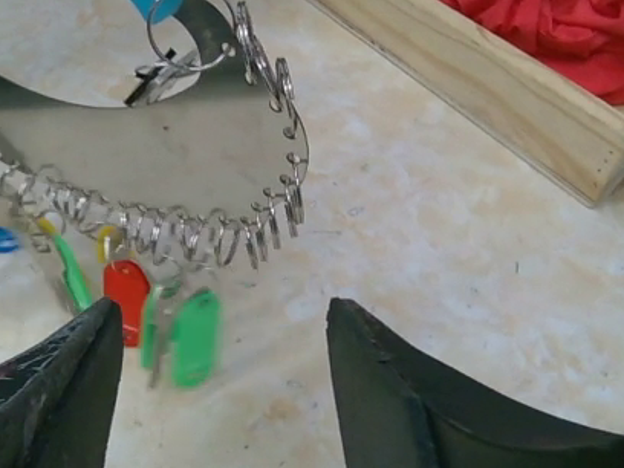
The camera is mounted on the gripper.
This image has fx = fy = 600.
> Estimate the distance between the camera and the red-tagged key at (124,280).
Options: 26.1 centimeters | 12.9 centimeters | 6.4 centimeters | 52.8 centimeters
26.1 centimeters
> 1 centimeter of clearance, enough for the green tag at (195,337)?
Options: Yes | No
No
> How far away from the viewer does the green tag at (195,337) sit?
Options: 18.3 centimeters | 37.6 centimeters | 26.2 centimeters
26.2 centimeters
